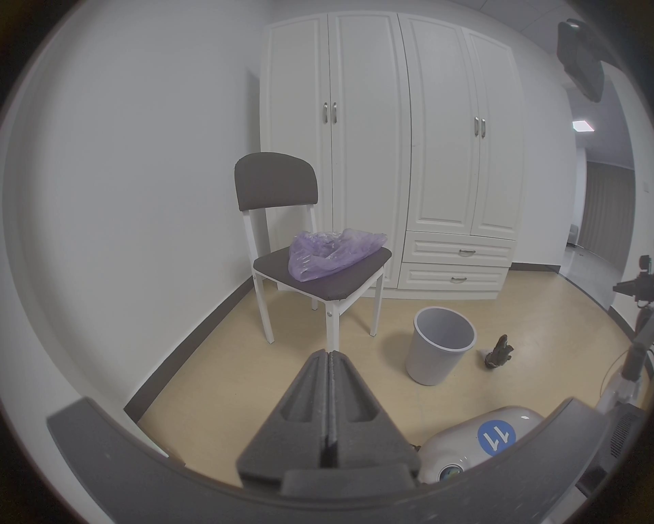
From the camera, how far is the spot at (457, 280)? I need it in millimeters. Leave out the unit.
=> 946
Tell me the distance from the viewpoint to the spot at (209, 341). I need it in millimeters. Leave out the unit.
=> 748
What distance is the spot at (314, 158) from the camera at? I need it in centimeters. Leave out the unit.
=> 82.6
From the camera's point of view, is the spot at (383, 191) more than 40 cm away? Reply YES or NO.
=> YES
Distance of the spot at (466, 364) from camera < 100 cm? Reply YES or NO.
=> YES
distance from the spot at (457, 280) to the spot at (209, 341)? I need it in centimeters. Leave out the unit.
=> 146.0
